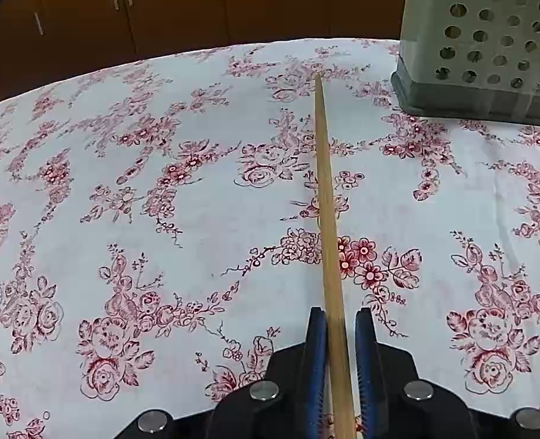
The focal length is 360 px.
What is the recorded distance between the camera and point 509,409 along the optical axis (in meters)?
0.094

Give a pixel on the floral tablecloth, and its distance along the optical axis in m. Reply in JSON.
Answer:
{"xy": [106, 212], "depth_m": 0.179}

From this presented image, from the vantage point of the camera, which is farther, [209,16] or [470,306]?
[209,16]

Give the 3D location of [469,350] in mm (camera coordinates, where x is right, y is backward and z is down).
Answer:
(71, -112, 48)

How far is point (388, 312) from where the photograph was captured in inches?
5.02

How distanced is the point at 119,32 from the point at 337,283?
142.2cm

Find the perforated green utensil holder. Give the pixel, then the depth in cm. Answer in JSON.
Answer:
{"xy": [507, 23], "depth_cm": 15.2}

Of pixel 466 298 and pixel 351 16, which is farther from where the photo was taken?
pixel 351 16

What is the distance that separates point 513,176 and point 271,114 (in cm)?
14.7

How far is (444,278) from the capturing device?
13.3cm

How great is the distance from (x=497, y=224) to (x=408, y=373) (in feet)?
0.347

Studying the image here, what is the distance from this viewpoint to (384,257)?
14.4cm

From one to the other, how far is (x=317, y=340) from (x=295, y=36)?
4.400ft

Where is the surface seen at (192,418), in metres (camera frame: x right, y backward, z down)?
(-0.020, -0.076, 0.046)

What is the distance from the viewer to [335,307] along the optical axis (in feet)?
0.428

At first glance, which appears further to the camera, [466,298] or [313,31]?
[313,31]

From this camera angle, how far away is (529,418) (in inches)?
2.09

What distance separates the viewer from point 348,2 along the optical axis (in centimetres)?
111.8

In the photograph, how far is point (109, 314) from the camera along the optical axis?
0.139 m
